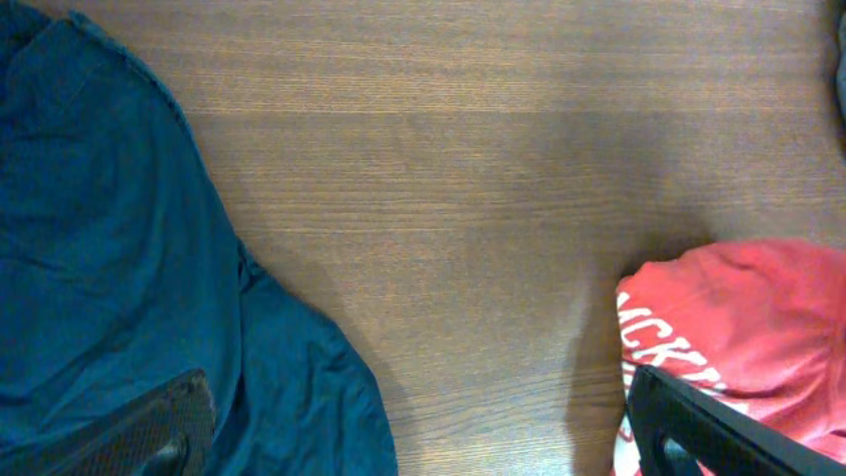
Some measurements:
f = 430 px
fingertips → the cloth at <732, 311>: 34.1 centimetres
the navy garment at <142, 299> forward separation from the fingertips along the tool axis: 18.4 centimetres
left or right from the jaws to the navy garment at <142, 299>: left
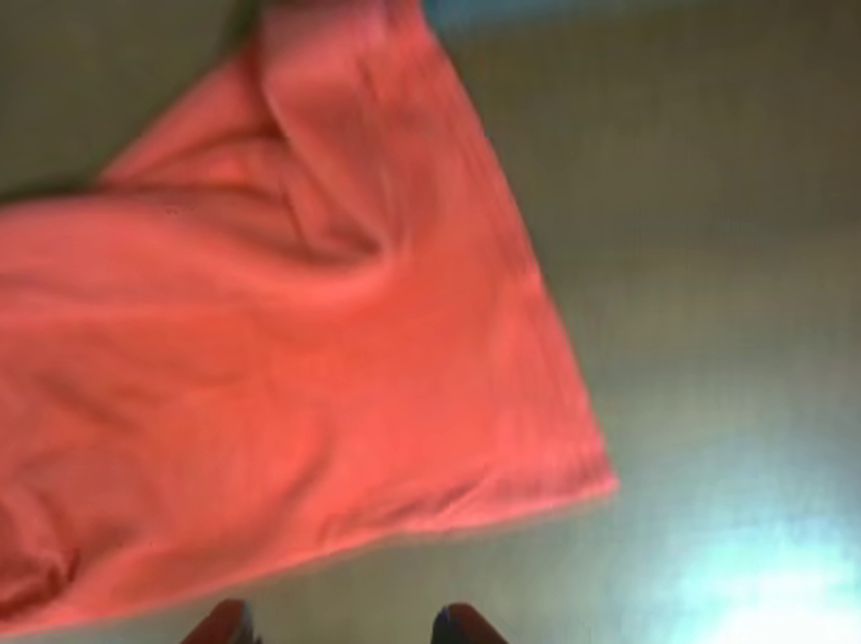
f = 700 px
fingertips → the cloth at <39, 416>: 39.6 centimetres
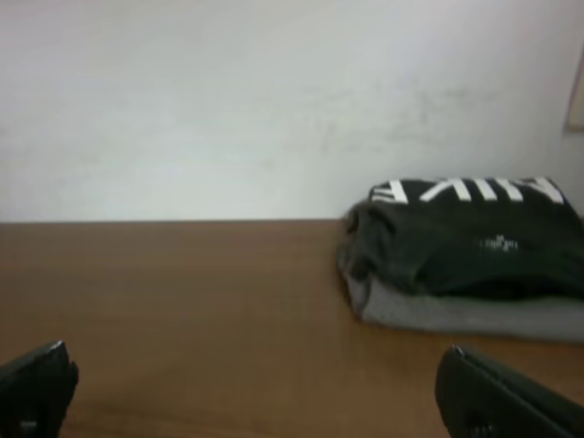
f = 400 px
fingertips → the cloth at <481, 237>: 40.4 centimetres
